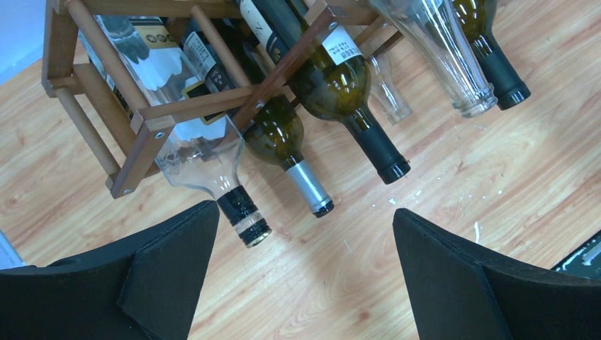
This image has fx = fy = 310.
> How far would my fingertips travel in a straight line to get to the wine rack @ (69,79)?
28.2 centimetres
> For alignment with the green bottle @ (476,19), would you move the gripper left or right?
right
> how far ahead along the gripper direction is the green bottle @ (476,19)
22.0 centimetres
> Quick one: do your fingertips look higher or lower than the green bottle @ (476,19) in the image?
lower
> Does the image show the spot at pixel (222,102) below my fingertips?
no
